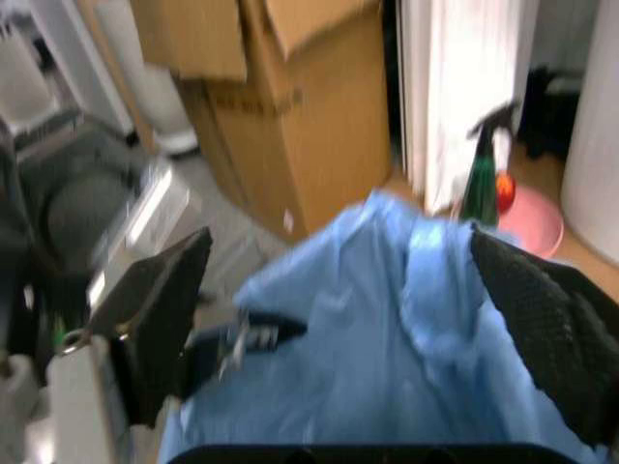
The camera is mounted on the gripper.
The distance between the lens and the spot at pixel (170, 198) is 24 centimeters.
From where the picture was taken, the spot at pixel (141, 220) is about 23 centimeters away.
